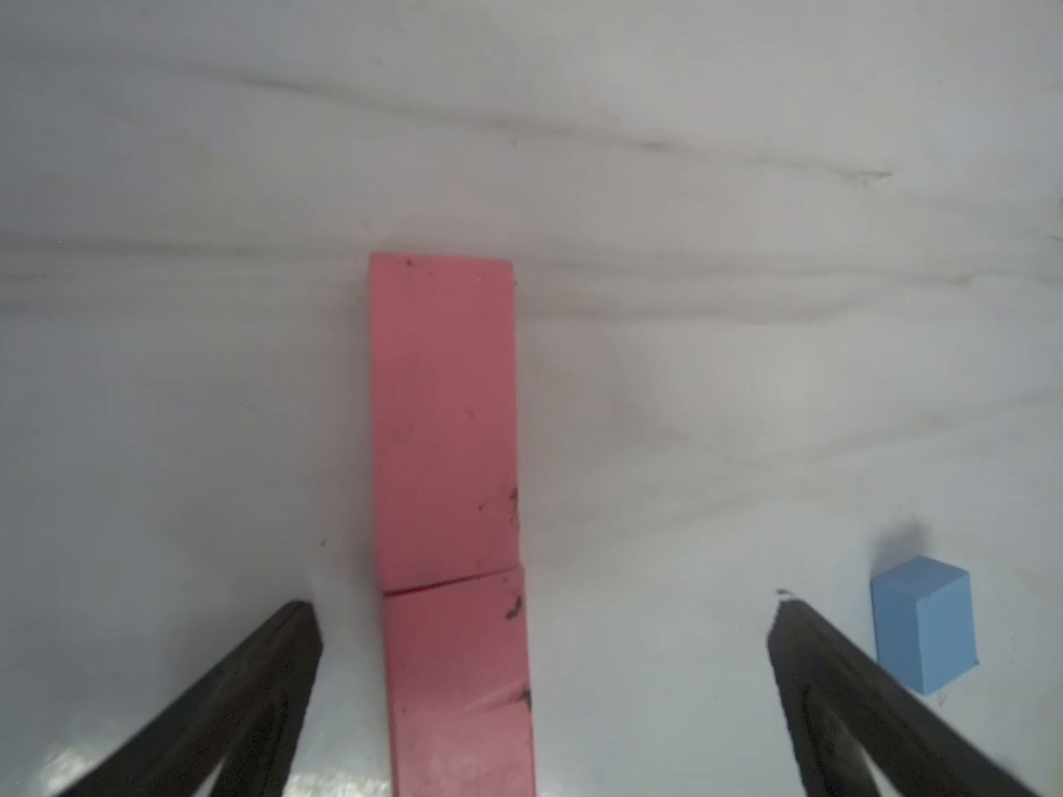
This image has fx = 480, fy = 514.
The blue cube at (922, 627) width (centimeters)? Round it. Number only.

3

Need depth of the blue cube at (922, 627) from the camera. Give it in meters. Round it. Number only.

0.15

